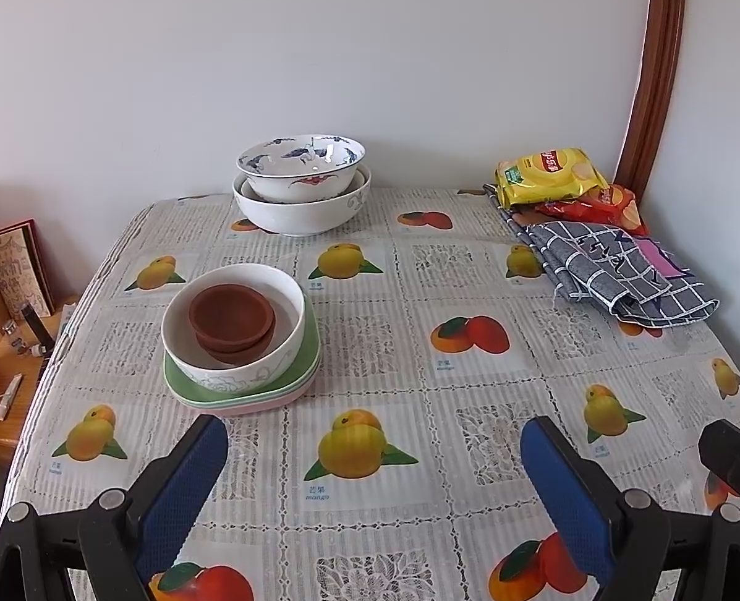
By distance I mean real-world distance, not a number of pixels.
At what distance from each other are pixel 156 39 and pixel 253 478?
640 mm

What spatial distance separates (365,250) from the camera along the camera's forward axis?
0.476 metres

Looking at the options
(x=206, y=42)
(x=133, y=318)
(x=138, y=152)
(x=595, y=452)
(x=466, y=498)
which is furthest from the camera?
(x=138, y=152)

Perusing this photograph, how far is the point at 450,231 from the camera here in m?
0.540

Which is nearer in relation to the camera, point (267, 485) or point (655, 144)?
point (267, 485)

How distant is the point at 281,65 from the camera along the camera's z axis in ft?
1.666

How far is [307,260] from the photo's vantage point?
1.499ft

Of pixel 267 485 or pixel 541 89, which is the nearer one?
pixel 267 485

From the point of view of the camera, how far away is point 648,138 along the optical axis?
0.588 meters

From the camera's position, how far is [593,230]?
19.04 inches

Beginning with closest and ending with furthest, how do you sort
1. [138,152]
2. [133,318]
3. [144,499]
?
1. [144,499]
2. [133,318]
3. [138,152]

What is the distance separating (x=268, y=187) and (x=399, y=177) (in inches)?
10.97

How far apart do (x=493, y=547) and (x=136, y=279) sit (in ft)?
1.623

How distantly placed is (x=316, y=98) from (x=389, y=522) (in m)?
0.585

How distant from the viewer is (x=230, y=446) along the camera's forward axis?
280mm

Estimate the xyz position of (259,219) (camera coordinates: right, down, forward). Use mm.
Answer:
(-142, -105, 470)

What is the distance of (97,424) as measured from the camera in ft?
0.903

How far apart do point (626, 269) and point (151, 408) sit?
0.603m

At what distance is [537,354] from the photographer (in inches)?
14.51

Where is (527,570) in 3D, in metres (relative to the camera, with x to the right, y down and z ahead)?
(0.114, 0.194, 0.206)

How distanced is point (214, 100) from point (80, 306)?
37.8 cm

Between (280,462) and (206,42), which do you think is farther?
(206,42)

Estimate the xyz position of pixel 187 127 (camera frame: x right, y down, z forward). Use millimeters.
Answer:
(-306, -292, 540)
